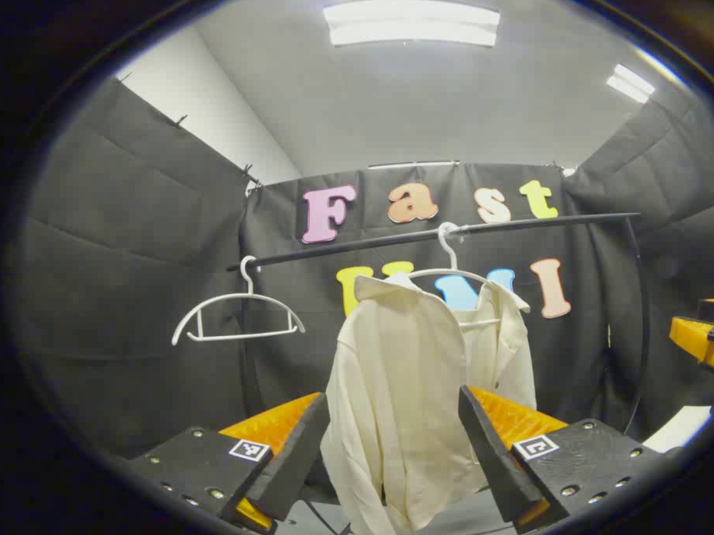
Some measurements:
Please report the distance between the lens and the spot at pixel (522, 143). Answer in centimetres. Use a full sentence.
The camera sees the spot at pixel (522, 143) at a depth of 194.6 centimetres.
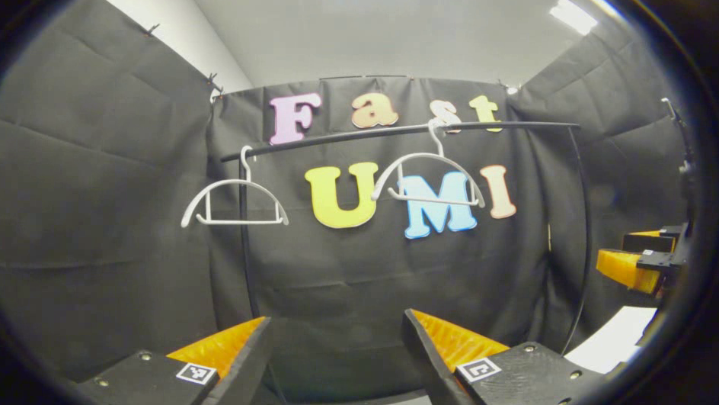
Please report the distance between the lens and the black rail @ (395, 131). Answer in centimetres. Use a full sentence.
The camera sees the black rail @ (395, 131) at a depth of 53.3 centimetres.
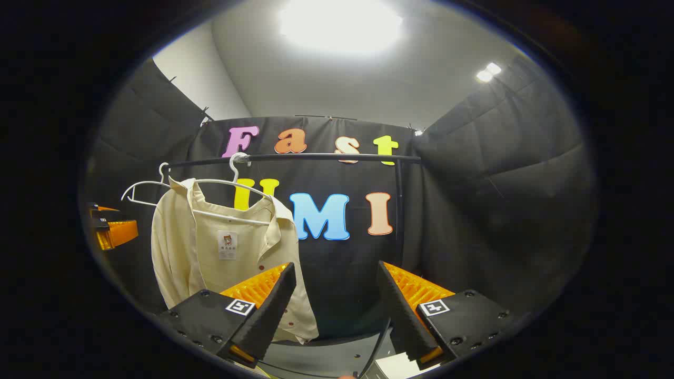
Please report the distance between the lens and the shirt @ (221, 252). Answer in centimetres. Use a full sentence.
The camera sees the shirt @ (221, 252) at a depth of 33.2 centimetres.
